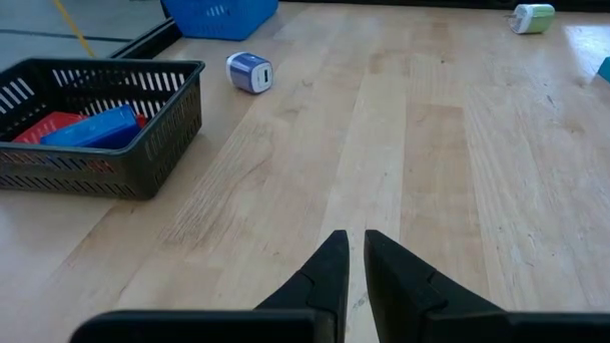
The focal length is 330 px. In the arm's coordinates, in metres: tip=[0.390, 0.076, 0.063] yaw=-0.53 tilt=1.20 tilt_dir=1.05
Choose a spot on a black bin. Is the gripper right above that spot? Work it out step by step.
Black bin: pixel (85, 86)
Spot straight below the gripper: (348, 329)
Error right in the image ≈ -0.207 m
Error up in the image ≈ 0.183 m
Image right, in the arm's axes = (cos(yaw), sin(yaw)) = (cos(-0.53), sin(-0.53)) = (0.863, -0.506)
Image up, in the arm's axes = (-sin(yaw), cos(yaw)) = (0.506, 0.863)
Move = error right * image right + error up * image up = -0.207 * (0.863, -0.506) + 0.183 * (0.506, 0.863) = (-0.086, 0.263) m
Goal = tip + move = (0.390, 0.076) + (-0.086, 0.263) = (0.304, 0.339) m
Distance to move = sqrt((-0.086)^2 + 0.263^2) = 0.277 m
Lined up (within 0.02 m)? 0.277 >= 0.02, so no
